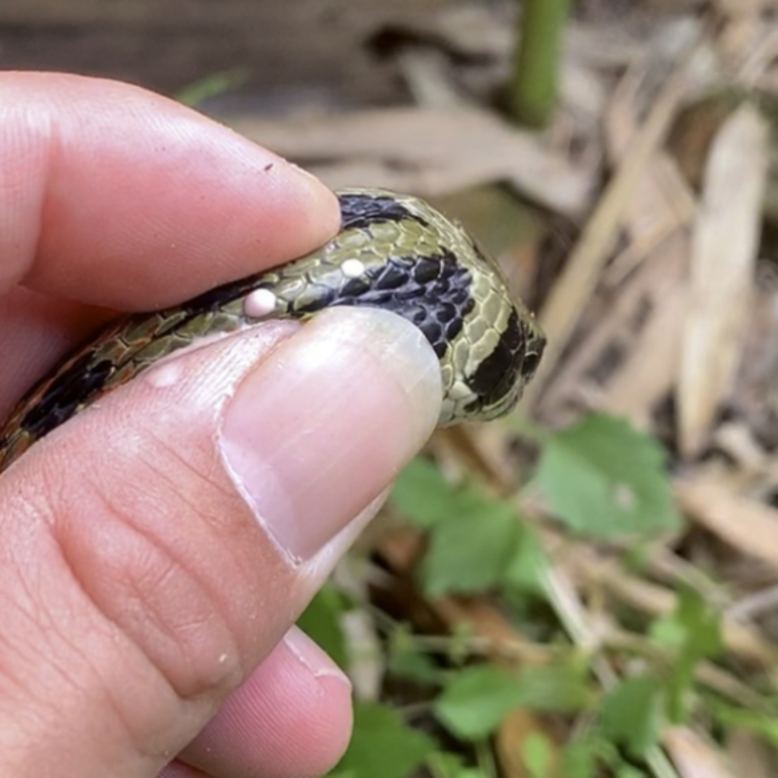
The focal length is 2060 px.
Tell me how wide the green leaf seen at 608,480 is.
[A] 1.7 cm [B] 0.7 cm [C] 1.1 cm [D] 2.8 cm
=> [D]
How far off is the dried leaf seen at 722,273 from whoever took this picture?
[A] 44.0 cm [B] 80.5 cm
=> [A]
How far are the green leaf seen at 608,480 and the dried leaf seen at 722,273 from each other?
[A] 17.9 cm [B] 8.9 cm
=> [B]
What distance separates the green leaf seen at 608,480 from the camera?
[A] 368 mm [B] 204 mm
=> [A]
